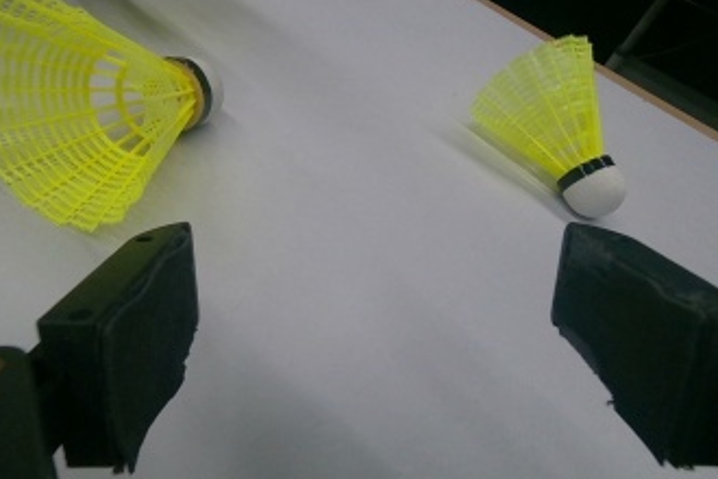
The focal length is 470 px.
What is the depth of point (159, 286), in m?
0.077
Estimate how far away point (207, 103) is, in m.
0.180
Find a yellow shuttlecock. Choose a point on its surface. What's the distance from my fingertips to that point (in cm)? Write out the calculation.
Where the fingertips would meet: pixel (373, 245), depth ≈ 11.2 cm
Yellow shuttlecock: pixel (81, 105), depth ≈ 15.9 cm
Forward = object depth - fingertip depth = 15.9 - 11.2 = 4.7 cm
Right of the fingertips ≈ -9.5 cm
Down from the fingertips ≈ -4.4 cm
Distance = √(forward² + right² + down²) = √(4.7² + (-9.5)² + (-4.4)²) = 11.5 cm
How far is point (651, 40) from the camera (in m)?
1.416
